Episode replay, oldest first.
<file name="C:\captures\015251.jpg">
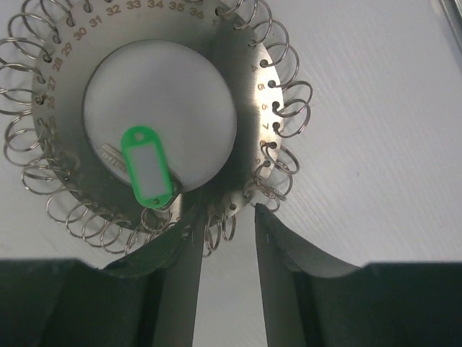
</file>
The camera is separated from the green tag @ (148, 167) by 16.6 cm.
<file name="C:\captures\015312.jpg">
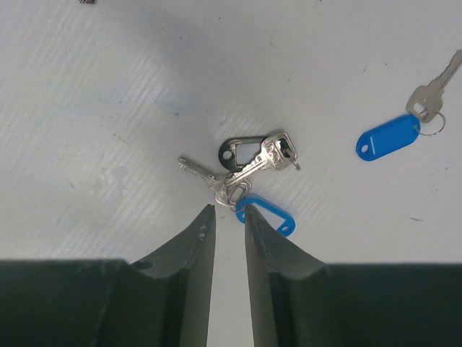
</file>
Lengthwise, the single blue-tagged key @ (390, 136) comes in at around 4.9 cm.
